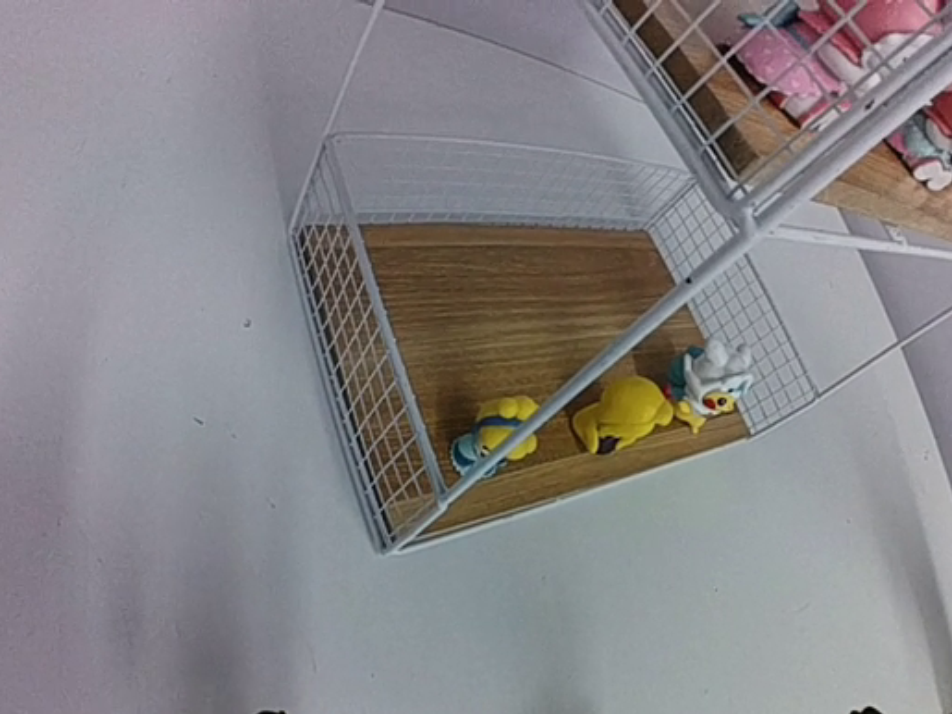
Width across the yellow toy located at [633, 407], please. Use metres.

0.034 metres

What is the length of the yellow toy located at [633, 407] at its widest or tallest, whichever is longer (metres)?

It measures roughly 0.054 metres.

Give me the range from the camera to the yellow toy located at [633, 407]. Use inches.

Looks like 13.4 inches.

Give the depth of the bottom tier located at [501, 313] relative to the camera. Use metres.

0.381 metres, roughly.

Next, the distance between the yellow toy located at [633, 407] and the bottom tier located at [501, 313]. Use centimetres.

I get 10.5 centimetres.

